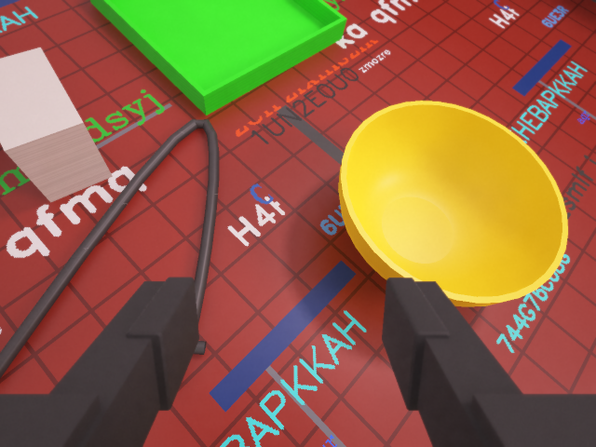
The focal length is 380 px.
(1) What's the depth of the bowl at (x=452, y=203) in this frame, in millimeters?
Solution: Approximately 254 mm.
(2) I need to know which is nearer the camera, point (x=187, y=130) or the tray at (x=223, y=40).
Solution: Point (x=187, y=130).
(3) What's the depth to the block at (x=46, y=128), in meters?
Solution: Approximately 0.189 m.
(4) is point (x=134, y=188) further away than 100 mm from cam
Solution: Yes.
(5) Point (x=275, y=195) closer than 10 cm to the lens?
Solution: No.
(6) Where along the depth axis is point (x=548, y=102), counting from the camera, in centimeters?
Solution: Approximately 32.2 cm.
